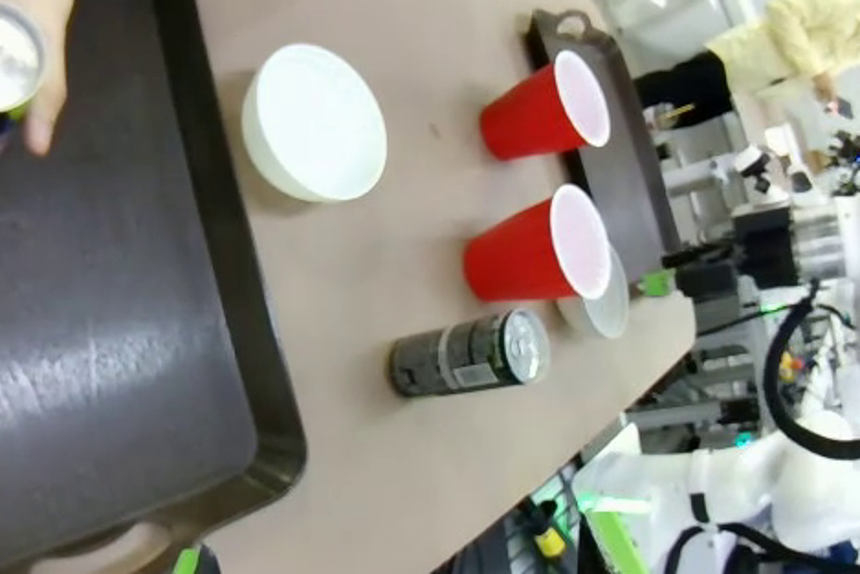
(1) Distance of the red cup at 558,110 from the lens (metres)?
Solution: 0.592 metres, roughly.
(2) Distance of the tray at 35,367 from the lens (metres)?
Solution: 0.318 metres, roughly.
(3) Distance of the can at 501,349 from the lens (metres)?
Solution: 0.422 metres, roughly.
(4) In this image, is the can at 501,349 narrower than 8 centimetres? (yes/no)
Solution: Yes.
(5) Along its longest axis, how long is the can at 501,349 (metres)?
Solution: around 0.119 metres
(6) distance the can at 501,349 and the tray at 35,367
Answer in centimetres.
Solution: Best guess: 28.0 centimetres.
